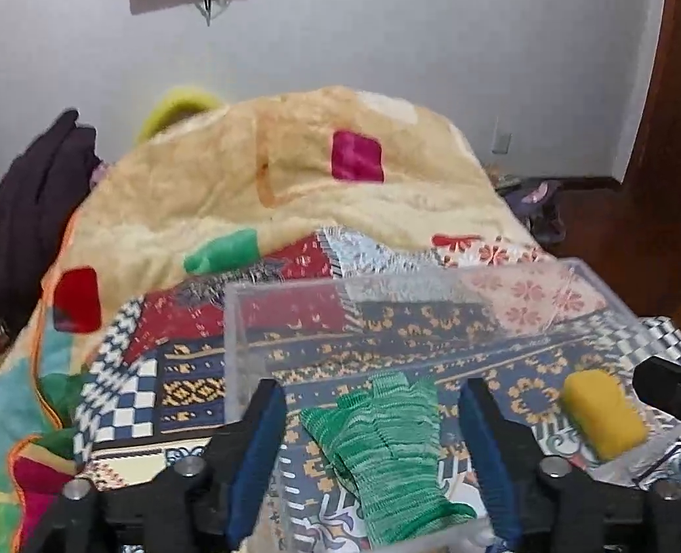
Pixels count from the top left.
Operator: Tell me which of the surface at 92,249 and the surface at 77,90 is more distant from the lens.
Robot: The surface at 77,90.
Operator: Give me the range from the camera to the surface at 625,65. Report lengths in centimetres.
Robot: 144.9 cm, roughly.
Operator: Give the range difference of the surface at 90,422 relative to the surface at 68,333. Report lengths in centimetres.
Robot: My estimate is -20.3 cm.
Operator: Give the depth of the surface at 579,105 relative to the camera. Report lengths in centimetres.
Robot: 156.7 cm.
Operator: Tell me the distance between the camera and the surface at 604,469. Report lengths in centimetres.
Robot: Close to 13.4 cm.
